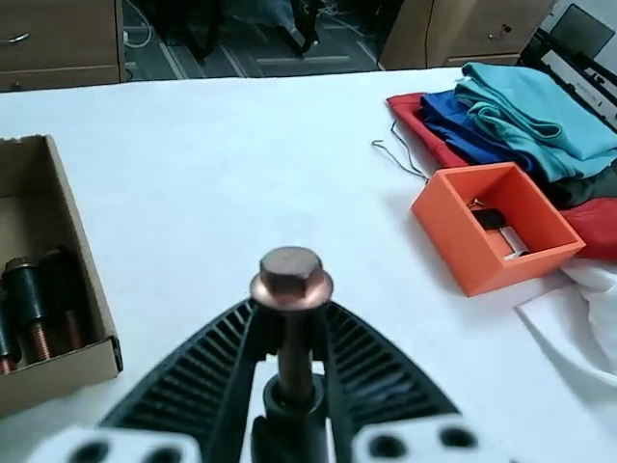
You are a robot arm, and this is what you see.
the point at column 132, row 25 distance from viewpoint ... 1.794 meters
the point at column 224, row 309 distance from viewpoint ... 0.303 meters
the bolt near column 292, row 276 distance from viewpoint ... 0.118 meters
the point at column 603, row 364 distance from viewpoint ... 0.361 meters
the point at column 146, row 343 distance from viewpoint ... 0.275 meters
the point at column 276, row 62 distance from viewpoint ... 1.914 meters
